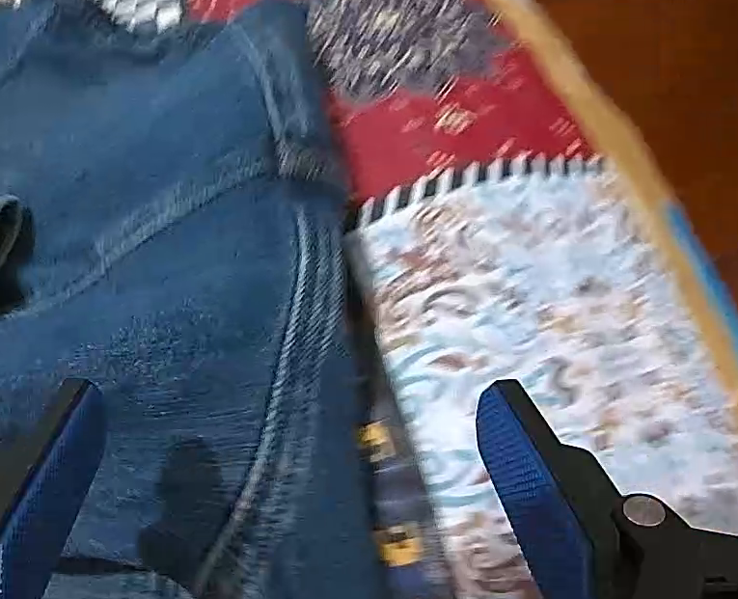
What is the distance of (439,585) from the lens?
14.4 cm

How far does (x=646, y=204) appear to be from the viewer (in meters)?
0.232

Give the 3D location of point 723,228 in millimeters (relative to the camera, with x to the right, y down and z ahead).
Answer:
(540, -92, 780)

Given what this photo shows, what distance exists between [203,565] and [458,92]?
0.647 ft

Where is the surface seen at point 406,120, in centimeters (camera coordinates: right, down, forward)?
(1.6, -6.9, 22.4)

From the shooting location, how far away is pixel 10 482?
7.2 centimetres

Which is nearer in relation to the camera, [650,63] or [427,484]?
[427,484]

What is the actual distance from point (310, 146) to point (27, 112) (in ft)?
0.540

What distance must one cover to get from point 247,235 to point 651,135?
892 mm

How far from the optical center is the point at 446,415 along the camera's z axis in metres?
0.166

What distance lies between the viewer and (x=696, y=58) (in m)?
0.930

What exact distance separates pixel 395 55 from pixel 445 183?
7.9 cm

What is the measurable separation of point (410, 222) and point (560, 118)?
9.3 centimetres

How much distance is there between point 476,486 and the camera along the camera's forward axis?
0.155 metres

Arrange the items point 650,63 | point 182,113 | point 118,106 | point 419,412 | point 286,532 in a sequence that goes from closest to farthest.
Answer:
point 286,532 < point 419,412 < point 182,113 < point 118,106 < point 650,63

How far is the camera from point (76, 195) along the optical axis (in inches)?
8.33

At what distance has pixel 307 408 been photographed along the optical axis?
0.159m

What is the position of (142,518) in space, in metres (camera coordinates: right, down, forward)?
(-0.057, 0.059, 0.140)

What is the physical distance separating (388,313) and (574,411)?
64mm

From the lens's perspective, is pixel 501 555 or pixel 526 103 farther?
pixel 526 103

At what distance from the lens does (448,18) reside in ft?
0.867

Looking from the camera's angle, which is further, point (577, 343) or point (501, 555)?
point (577, 343)

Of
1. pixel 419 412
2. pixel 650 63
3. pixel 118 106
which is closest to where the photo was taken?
pixel 419 412
